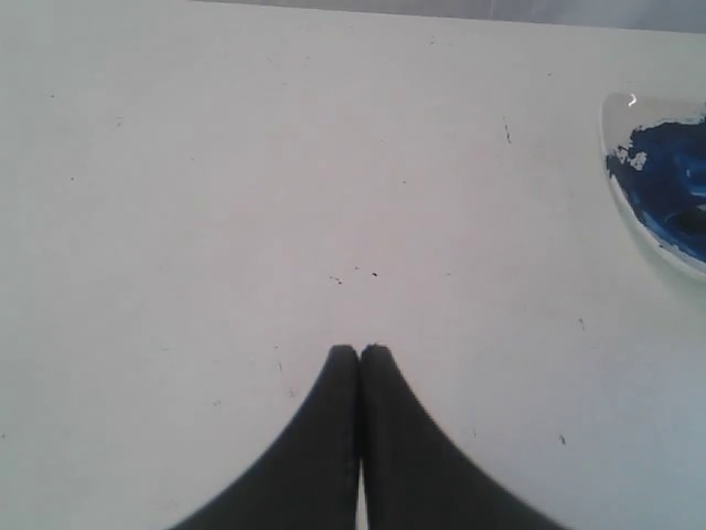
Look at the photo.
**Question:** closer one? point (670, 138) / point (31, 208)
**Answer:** point (31, 208)

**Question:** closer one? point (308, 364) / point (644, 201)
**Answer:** point (308, 364)

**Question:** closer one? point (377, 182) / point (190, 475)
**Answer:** point (190, 475)

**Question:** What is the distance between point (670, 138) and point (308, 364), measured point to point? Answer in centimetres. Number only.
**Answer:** 34.6

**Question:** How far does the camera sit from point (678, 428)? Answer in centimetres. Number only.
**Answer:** 25.4

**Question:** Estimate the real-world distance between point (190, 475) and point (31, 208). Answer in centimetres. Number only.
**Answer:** 22.2

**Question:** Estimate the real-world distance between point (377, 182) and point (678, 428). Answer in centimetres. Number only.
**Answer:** 22.7

